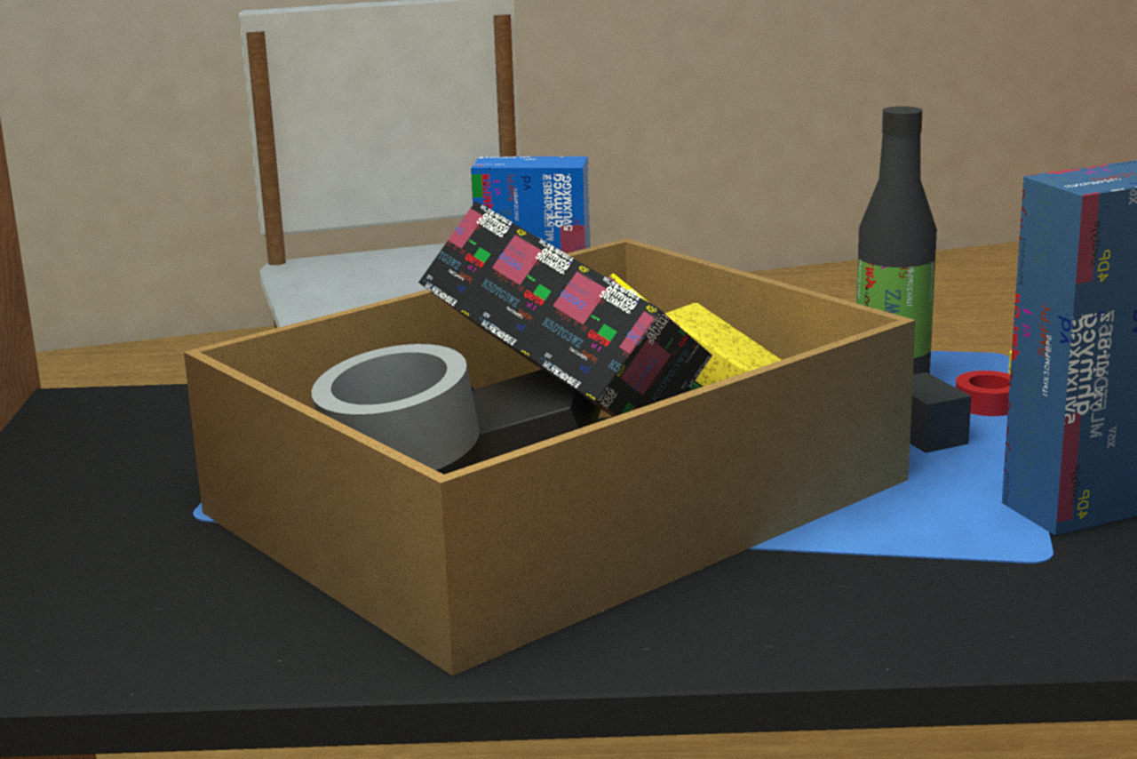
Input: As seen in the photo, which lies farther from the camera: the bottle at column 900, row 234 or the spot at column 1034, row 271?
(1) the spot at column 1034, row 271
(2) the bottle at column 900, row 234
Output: 2
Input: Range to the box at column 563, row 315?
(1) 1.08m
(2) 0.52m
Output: 1
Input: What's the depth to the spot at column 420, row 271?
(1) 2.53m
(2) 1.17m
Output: 1
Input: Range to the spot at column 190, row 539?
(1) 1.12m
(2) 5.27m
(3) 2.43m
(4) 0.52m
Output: 1
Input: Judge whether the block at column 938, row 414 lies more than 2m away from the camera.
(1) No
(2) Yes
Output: 1
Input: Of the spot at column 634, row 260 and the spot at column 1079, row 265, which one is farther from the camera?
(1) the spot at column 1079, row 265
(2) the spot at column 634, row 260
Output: 2
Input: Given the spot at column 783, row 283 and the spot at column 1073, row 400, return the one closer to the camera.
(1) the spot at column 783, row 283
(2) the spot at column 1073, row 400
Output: 2
